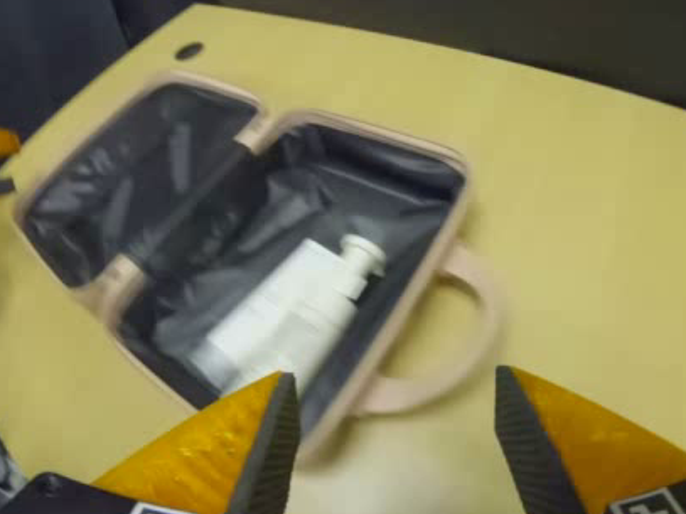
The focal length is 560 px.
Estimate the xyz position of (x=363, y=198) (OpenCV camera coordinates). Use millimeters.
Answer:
(20, -65, 534)

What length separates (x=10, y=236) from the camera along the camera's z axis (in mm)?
611

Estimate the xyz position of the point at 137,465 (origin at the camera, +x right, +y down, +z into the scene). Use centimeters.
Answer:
(-4.3, 5.1, 10.3)

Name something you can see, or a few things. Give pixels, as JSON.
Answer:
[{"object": "small beige suitcase", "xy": [405, 285]}, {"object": "loop handle", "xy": [472, 353]}]

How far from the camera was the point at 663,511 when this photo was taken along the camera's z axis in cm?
6.9

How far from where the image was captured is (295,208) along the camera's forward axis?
0.537 meters

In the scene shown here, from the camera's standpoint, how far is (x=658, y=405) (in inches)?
15.60

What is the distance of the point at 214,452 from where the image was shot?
111mm

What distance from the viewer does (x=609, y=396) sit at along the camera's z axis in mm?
414

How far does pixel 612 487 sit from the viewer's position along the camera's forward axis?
87mm

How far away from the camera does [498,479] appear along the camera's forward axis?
1.296 ft
